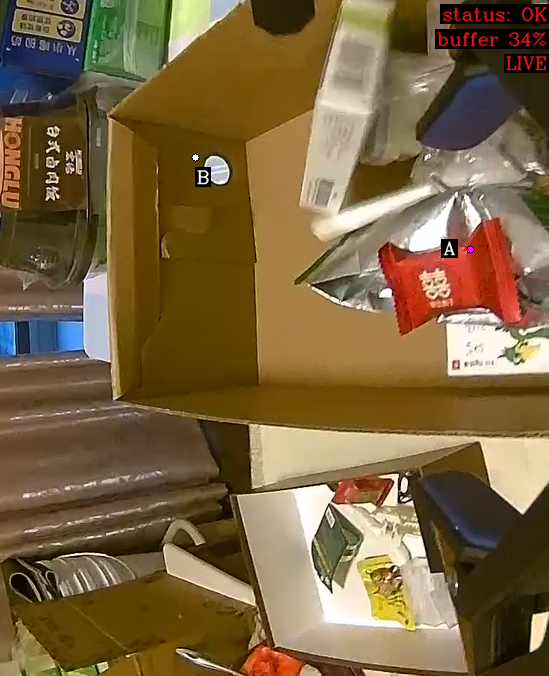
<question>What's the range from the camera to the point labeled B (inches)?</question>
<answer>17</answer>
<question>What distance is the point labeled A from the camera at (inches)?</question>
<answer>9</answer>
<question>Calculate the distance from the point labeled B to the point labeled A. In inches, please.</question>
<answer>10</answer>
